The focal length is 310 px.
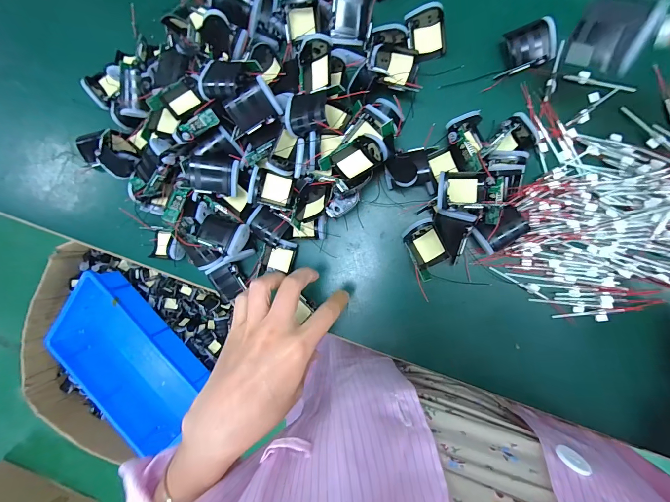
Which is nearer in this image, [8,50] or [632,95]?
[632,95]

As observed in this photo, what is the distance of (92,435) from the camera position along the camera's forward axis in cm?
98.0

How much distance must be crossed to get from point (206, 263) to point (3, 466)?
172.5 centimetres

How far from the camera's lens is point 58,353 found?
31.68 inches

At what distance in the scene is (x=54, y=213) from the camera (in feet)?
1.259

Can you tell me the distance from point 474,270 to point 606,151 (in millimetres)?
160

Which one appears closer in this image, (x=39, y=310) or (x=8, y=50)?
(x=8, y=50)

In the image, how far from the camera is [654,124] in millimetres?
281

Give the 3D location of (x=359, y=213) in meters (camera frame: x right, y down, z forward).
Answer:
(0.026, -0.040, 0.331)

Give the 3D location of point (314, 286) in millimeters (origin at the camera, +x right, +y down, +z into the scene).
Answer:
(-22, 38, 335)

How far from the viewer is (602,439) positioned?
0.295 metres

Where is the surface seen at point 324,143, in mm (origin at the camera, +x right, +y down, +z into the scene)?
(-10, -103, 301)

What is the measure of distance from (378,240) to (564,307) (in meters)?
0.188

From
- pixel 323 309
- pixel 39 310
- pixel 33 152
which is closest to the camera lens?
pixel 323 309

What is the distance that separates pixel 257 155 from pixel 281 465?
0.843 ft

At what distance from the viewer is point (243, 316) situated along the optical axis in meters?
0.257

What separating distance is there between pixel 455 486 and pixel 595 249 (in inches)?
9.75

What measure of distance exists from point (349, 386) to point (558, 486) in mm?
143

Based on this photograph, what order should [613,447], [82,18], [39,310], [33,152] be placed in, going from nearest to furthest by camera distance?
[613,447], [33,152], [82,18], [39,310]

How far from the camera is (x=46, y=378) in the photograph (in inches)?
35.06

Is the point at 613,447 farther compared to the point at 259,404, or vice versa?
the point at 613,447

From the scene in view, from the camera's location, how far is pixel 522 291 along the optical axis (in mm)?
305

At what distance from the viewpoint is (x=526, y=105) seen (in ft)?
0.985
